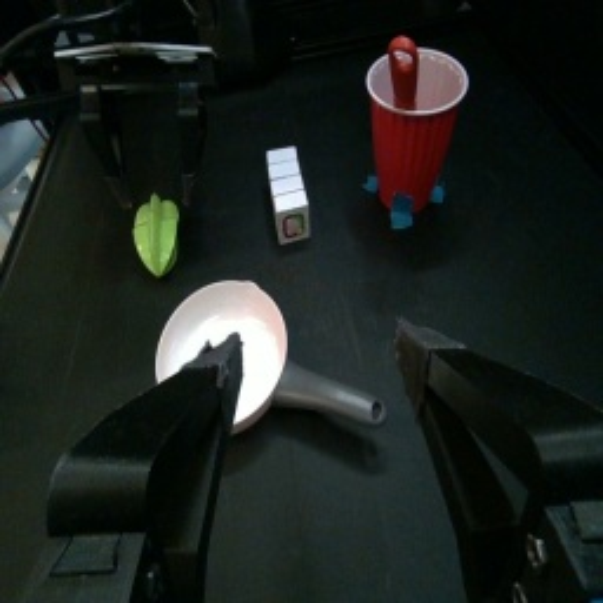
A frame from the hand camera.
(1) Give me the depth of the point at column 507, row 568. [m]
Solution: 0.085 metres
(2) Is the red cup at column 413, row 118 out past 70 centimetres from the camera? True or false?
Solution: False
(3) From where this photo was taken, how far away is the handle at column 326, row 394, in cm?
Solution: 30.0 centimetres
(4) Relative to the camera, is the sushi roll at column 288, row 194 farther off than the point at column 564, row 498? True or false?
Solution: True
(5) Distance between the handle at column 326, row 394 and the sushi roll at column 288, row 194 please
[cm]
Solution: 18.4 centimetres
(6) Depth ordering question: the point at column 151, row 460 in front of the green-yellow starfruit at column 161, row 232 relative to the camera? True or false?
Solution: True
